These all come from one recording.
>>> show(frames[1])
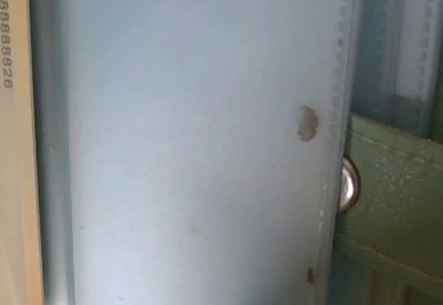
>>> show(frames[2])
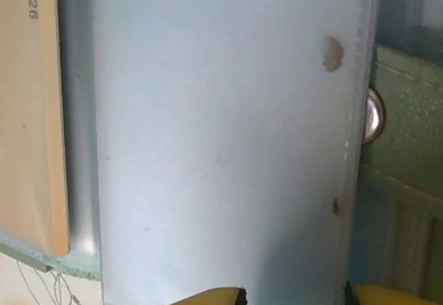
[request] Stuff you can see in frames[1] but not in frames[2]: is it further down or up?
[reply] Up
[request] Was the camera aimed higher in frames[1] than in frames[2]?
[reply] Yes
